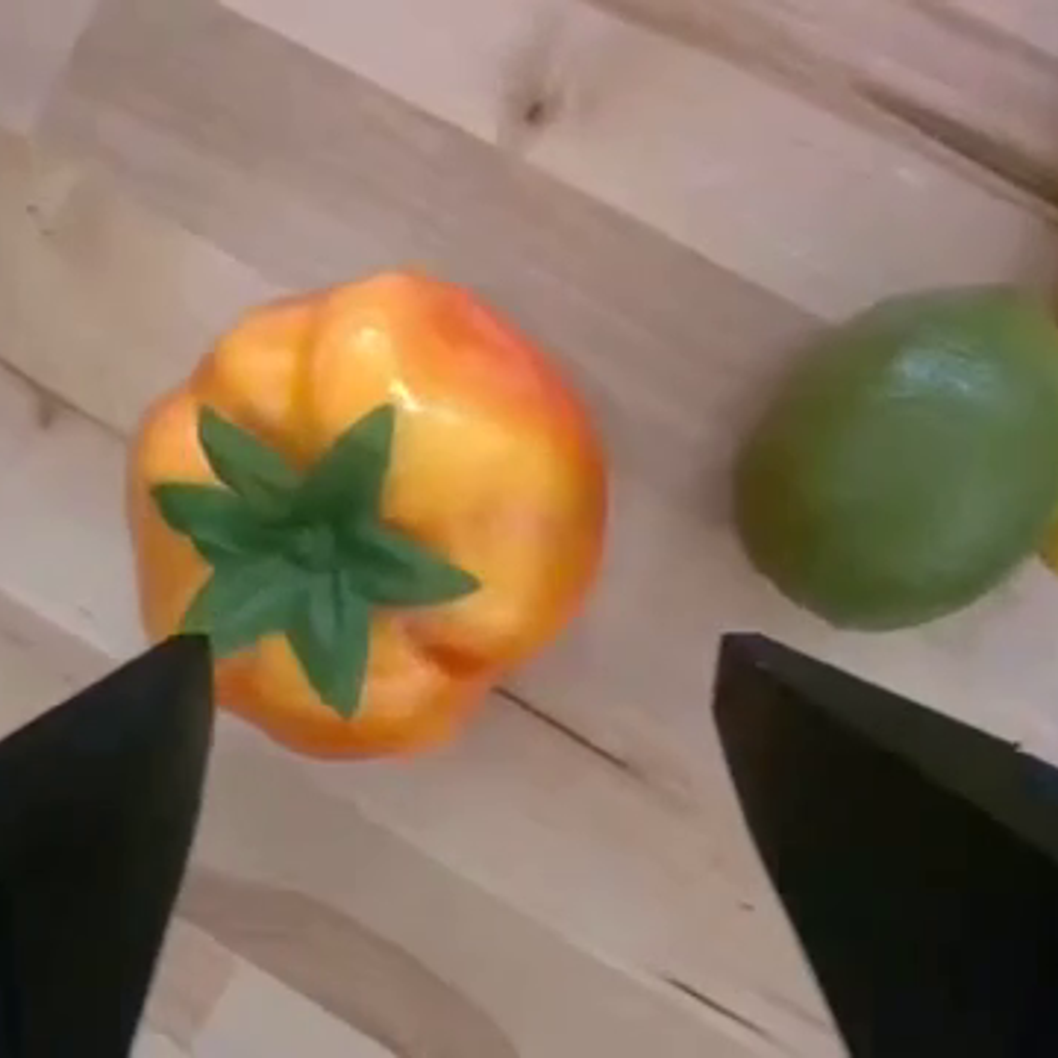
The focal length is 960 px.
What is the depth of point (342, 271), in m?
0.196
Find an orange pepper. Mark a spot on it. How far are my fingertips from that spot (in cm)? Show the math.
Where the fingertips would meet: at (490, 685), depth ≈ 10.9 cm
Orange pepper: at (380, 571), depth ≈ 13.7 cm
Forward = object depth − fingertip depth = 13.7 − 10.9 = 2.8 cm
Right of the fingertips ≈ -1.3 cm
Down from the fingertips ≈ -1.2 cm
Total distance = √(forward² + right² + down²) = √(2.8² + (-1.3)² + (-1.2)²) = 3.3 cm
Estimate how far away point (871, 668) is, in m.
0.185
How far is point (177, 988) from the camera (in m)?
0.219
